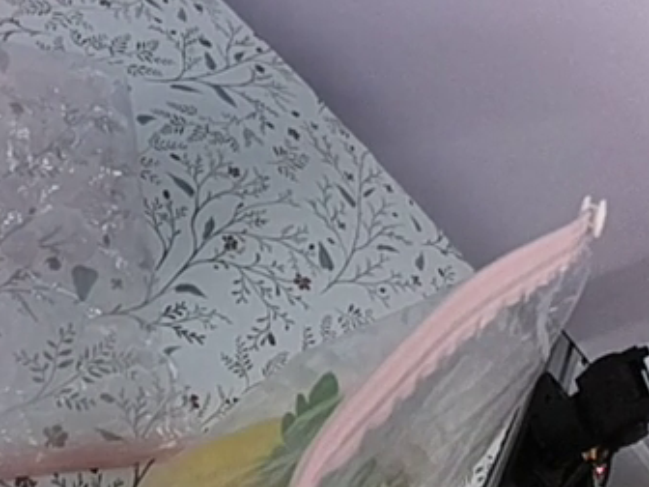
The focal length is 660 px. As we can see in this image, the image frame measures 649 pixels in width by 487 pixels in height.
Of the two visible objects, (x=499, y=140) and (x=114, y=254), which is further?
(x=499, y=140)

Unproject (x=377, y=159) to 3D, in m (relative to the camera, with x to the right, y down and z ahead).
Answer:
(0.070, -0.110, 0.857)

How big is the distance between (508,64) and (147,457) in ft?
1.936

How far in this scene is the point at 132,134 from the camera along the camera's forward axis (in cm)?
56.5

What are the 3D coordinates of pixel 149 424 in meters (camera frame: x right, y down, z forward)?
(-0.114, 0.120, 0.413)

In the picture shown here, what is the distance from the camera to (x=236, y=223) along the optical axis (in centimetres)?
58.2

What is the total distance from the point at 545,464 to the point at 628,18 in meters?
0.489

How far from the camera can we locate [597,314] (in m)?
0.796

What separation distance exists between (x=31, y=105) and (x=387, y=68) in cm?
45.8

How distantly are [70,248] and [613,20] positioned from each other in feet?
1.999

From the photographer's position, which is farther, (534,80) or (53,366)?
(534,80)

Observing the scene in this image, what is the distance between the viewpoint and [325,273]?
615 millimetres

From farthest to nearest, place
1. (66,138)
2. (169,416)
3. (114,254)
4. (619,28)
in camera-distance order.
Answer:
1. (619,28)
2. (66,138)
3. (114,254)
4. (169,416)

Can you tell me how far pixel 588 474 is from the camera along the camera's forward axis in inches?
26.60

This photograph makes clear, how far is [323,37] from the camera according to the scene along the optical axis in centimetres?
83.7

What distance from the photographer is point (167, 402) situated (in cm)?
43.1

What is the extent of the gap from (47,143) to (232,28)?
0.367 metres

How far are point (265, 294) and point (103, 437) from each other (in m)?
0.204

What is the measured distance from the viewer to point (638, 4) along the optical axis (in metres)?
0.648

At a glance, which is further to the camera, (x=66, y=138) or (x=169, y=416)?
(x=66, y=138)

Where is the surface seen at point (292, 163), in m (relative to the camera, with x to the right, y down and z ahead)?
(-0.033, -0.085, 0.692)

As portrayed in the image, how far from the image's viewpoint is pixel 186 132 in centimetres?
61.2

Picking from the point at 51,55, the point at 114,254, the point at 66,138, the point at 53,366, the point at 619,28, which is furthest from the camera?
the point at 619,28
